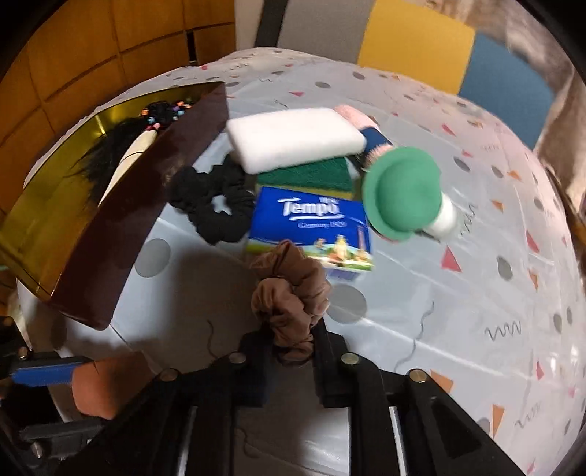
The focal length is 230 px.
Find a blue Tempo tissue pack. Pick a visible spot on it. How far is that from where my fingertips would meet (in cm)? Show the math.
Where the fingertips would meet: at (293, 317), depth: about 12.9 cm
Blue Tempo tissue pack: at (311, 223), depth: about 13.0 cm
Forward = object depth - fingertip depth = 13.0 - 12.9 = 0.1 cm
Right of the fingertips: about 1.0 cm
Down from the fingertips: about -5.5 cm
Straight-line distance = sqrt(forward^2 + right^2 + down^2) = sqrt(0.1^2 + 1.0^2 + (-5.5)^2) = 5.6 cm
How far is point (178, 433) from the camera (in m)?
0.05
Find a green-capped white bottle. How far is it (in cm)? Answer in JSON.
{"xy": [402, 193], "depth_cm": 13.9}
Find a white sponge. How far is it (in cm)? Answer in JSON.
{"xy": [293, 137], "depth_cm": 13.8}
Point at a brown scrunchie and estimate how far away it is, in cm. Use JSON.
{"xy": [288, 293], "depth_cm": 9.2}
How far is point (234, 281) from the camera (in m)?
0.14
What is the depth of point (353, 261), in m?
0.12
